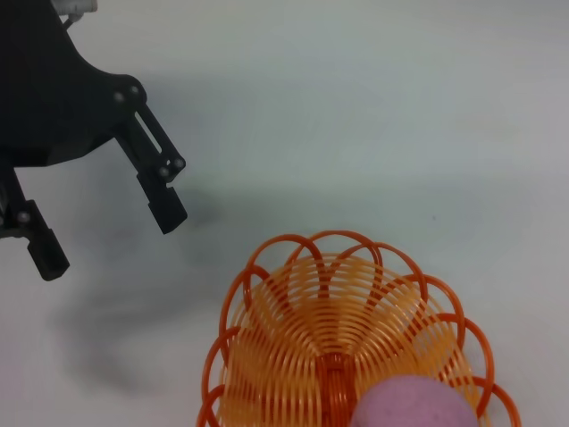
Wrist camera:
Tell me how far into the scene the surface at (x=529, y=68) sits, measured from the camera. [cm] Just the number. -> 44.5
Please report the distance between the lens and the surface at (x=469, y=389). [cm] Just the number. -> 23.2
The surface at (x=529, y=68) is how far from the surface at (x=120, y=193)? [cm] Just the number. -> 33.8
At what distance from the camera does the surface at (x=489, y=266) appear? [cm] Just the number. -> 31.2
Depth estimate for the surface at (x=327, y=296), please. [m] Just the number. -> 0.269
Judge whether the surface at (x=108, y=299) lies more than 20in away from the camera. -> Nope.
